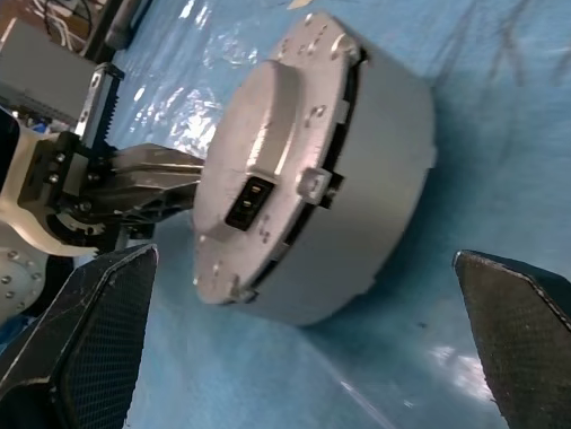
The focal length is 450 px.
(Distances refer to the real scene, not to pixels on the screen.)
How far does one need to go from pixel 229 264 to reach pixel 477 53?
0.095 m

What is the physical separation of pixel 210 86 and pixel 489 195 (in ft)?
0.827

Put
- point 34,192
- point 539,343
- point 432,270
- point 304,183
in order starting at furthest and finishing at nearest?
point 34,192 > point 432,270 > point 304,183 > point 539,343

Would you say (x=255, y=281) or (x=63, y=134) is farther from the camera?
(x=63, y=134)

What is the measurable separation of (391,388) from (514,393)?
1.62 inches

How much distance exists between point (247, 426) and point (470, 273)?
4.00 inches

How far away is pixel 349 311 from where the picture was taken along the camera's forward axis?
13.8 cm

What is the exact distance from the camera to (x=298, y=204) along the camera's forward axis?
0.099 metres

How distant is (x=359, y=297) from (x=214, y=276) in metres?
0.044

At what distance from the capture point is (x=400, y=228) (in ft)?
0.359

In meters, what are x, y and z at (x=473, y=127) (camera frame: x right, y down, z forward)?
(0.052, -0.024, 0.127)

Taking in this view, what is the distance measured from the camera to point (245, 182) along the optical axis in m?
0.109

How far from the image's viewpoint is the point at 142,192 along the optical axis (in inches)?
7.16

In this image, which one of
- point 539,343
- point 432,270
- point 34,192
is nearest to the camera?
point 539,343

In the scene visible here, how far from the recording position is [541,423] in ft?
0.242

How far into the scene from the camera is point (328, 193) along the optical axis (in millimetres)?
101

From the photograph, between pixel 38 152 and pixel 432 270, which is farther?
pixel 38 152

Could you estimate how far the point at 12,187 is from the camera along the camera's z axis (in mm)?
196

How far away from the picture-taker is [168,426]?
0.197 m

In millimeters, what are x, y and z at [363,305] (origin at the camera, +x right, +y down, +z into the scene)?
(23, 27, 135)

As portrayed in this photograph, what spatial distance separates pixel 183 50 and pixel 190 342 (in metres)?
0.326

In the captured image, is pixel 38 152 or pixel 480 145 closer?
pixel 480 145

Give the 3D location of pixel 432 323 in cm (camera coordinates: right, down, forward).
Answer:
(3.7, 2.8, 11.6)
